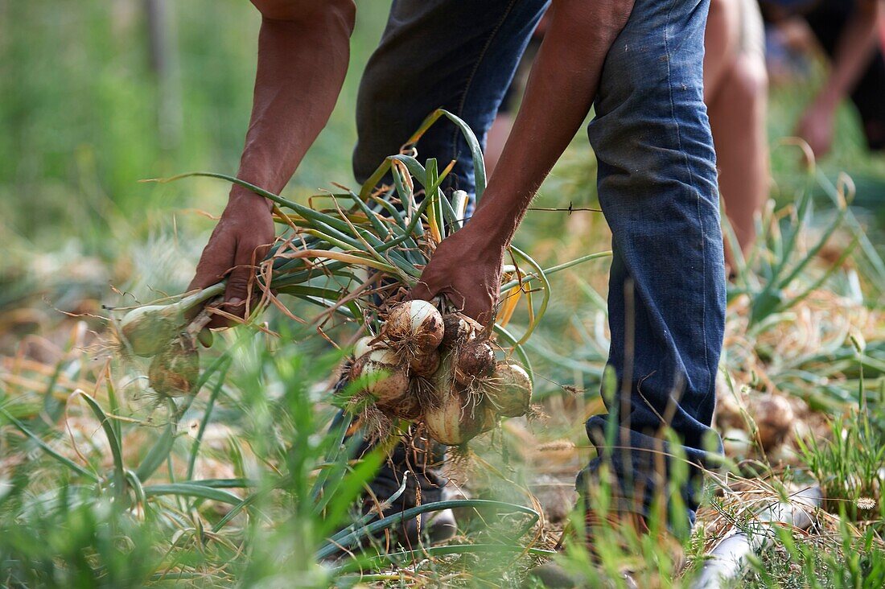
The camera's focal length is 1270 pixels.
Question: depth of the onion @ [160, 322]
[feet] No need to be exact. Number only.
Answer: 5

Question: So how far away from us is the bunch of onion @ [393, 265] in this picture in feet? No need to be exact. Number only.
Answer: 5

